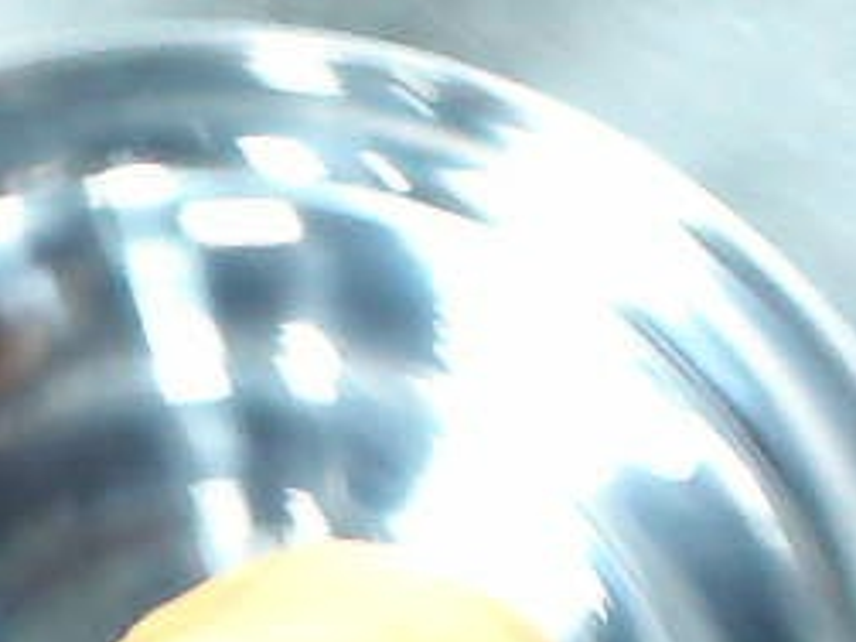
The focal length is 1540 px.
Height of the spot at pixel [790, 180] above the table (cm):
0.0
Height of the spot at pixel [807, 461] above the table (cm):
12.7
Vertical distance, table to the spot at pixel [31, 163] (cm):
12.6
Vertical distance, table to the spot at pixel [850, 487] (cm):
12.8
